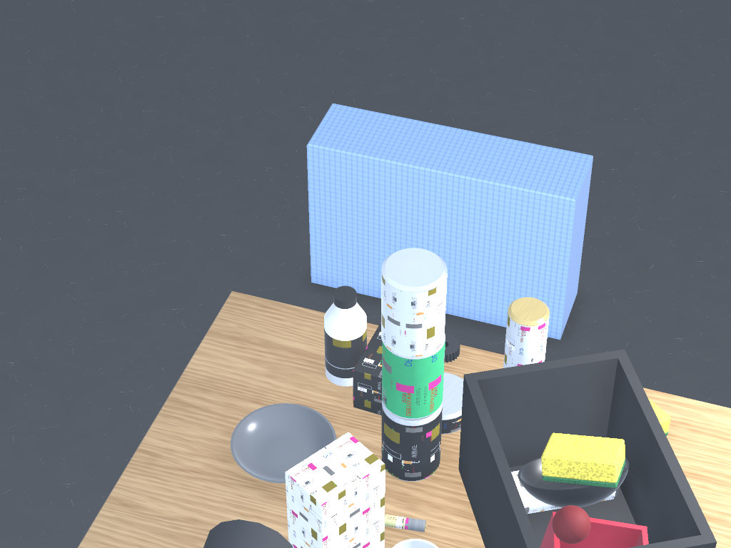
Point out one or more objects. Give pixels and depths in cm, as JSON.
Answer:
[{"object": "can", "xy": [526, 332], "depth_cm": 201.9}, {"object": "bottle", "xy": [344, 336], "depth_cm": 205.1}]

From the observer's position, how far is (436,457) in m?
1.980

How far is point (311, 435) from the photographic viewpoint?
6.684 feet

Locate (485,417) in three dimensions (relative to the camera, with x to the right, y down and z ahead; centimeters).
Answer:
(13.8, 16.6, 183.9)

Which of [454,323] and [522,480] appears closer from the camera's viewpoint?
[522,480]

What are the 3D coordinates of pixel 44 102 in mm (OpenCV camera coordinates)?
(-846, -453, 4209)

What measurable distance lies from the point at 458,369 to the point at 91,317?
64.36 inches

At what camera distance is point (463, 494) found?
1974 mm

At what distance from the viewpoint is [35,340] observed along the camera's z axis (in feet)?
11.607

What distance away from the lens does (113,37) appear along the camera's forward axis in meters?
4.437

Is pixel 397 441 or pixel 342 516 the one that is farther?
pixel 397 441

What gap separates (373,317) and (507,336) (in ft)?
5.090

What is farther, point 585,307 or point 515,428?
point 585,307

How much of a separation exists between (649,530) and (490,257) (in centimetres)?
159.3

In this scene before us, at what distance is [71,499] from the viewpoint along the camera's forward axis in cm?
319.9

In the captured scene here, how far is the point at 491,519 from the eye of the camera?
1854 millimetres

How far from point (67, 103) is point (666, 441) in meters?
2.723

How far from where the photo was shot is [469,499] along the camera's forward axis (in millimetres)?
1964
